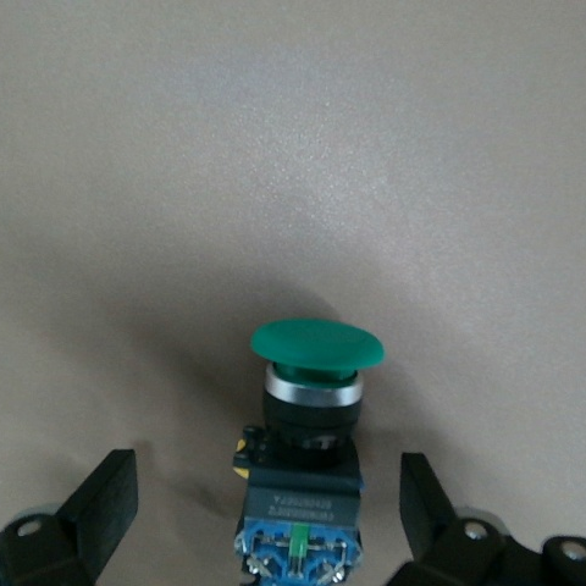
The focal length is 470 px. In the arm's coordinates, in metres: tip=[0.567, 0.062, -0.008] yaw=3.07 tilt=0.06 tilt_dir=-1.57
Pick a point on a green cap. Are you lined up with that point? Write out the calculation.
Green cap: at (321, 353)
Where the gripper would land: (273, 466)
Offset right in the image ≈ 0.016 m
Offset up in the image ≈ 0.045 m
Image right, in the arm's axes = (cos(yaw), sin(yaw)) = (cos(3.07), sin(3.07)) = (-0.997, 0.072)
Image up, in the arm's axes = (-sin(yaw), cos(yaw)) = (-0.072, -0.997)
Move = offset right · image right + offset up · image up = 0.016 · (-0.997, 0.072) + 0.045 · (-0.072, -0.997) = (-0.019, -0.044) m
New position = tip + move = (0.567, 0.062) + (-0.019, -0.044) = (0.548, 0.018) m
Length of the move = √((-0.019)² + (-0.044)²) = 0.048 m
Lined up (within 0.02 m)? 0.048 ≥ 0.02, so no
